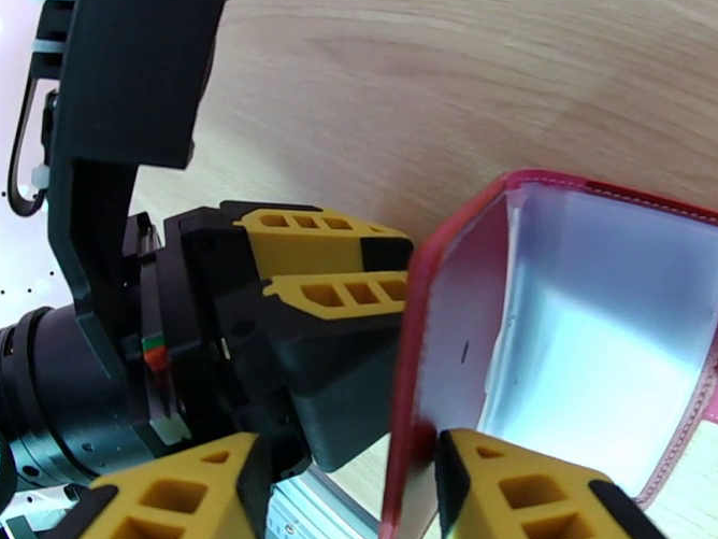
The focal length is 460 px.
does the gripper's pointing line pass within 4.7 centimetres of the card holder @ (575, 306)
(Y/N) N.
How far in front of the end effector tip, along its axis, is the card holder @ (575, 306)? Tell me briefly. Roughly 4 centimetres.
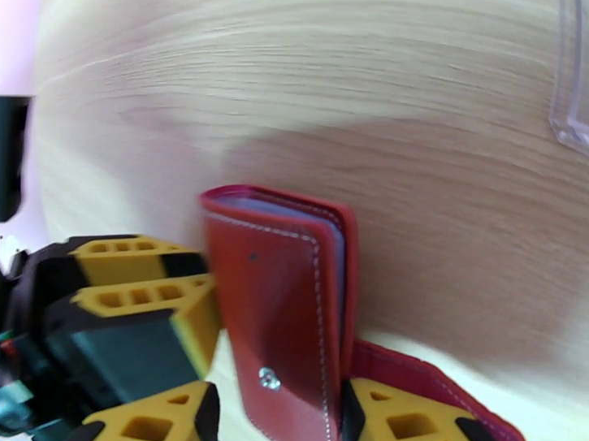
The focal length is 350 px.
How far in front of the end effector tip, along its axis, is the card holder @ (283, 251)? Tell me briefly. Roughly 2 centimetres.
